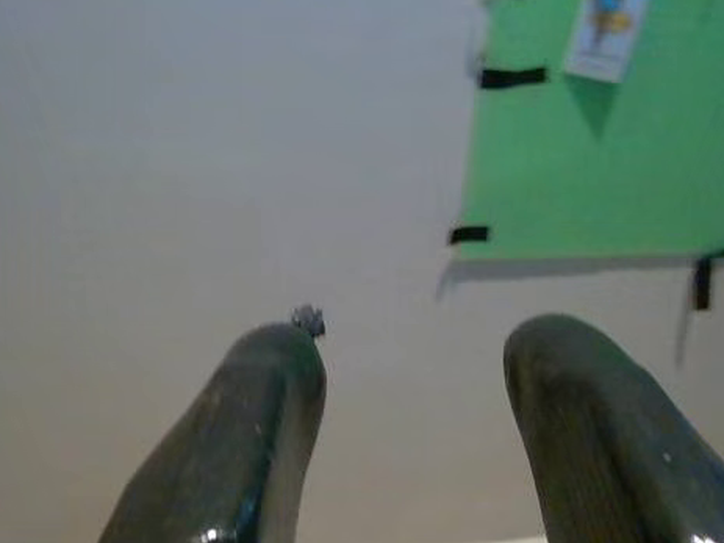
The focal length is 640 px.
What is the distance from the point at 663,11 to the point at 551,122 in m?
0.122

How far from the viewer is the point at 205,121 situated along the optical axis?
50.5cm

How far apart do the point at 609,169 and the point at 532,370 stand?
54.7 cm

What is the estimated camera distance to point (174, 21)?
0.466 m

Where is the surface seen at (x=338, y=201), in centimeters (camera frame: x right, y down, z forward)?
(-2.0, -6.1, 55.6)

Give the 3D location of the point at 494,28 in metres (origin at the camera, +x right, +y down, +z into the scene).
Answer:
(0.105, -0.191, 0.502)

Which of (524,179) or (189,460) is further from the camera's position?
(524,179)

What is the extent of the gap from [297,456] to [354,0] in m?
0.460

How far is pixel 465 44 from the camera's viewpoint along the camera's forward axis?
0.505 meters

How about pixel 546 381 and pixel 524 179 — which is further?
pixel 524 179

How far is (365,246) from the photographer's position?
581mm

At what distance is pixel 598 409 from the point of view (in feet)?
0.226

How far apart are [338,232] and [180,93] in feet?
0.577

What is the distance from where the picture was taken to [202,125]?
506 millimetres

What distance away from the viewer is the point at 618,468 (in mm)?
63

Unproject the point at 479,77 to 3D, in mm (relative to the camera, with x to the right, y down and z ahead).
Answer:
(96, -158, 519)

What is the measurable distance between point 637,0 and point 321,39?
0.255m

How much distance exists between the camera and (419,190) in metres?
0.562

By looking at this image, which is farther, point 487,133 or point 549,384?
point 487,133

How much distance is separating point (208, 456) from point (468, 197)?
530mm

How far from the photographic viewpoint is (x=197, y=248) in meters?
0.557
